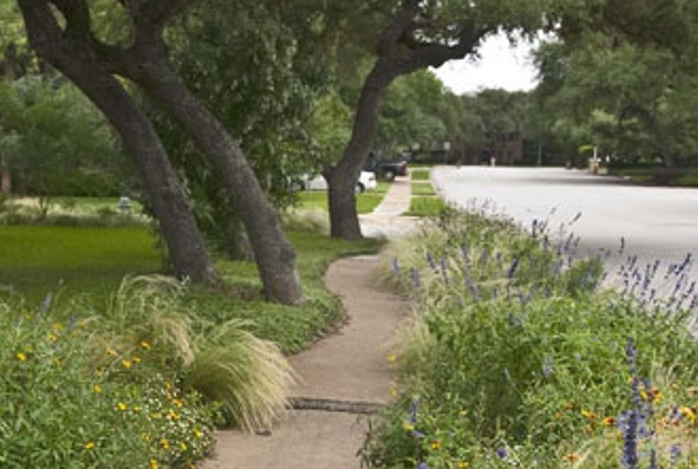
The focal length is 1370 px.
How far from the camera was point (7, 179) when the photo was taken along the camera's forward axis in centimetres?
3921

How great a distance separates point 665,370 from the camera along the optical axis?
7660 mm

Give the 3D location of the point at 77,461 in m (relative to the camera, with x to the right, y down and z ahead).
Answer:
(-1.13, 0.95, 5.59)

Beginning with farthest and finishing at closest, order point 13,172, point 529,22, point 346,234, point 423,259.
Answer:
1. point 13,172
2. point 346,234
3. point 529,22
4. point 423,259

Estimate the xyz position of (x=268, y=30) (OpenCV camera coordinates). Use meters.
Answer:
(-1.03, -2.55, 17.56)

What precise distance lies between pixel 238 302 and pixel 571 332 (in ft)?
20.8

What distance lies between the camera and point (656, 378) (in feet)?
24.2

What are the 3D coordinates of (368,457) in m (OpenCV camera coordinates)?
(0.11, 1.22, 7.49)

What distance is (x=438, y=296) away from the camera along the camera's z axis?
38.7 feet

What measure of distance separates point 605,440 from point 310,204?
126 ft

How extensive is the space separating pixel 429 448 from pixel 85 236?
19393 mm

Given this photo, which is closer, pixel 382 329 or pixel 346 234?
pixel 382 329

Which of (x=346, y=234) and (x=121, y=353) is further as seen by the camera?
(x=346, y=234)

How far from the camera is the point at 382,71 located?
25.1 meters

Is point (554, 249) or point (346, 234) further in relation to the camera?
point (346, 234)

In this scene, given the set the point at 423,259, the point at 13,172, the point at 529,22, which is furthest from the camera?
the point at 13,172

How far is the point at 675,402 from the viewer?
22.5 ft

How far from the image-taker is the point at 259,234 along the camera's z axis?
47.0 ft

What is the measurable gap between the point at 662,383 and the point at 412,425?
1493mm

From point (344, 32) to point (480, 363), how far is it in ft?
61.1

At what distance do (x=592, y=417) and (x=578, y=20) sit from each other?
18.9 meters

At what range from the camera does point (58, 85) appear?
41.0 m

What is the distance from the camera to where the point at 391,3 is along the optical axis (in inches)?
931
